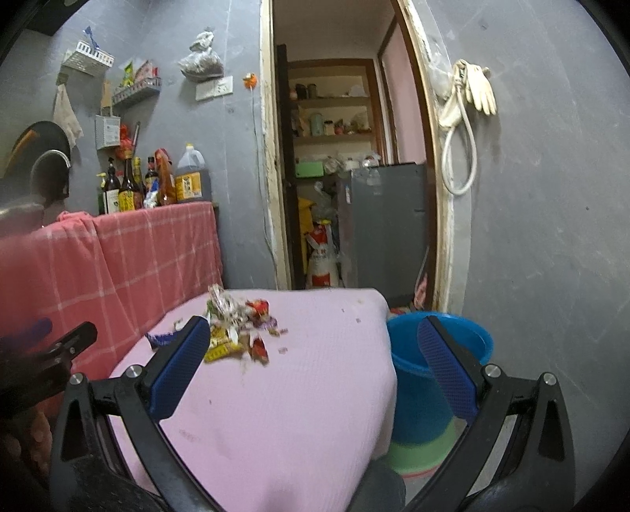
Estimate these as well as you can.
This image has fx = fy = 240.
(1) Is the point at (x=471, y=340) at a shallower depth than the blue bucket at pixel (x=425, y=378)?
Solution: no
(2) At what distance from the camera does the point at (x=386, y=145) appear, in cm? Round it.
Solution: approximately 194 cm
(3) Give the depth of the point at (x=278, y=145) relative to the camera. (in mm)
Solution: approximately 920 mm
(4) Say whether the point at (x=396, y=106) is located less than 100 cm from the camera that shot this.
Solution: no
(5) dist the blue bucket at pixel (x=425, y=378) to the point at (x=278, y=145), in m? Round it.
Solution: approximately 0.93 m
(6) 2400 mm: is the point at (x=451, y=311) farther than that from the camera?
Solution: no
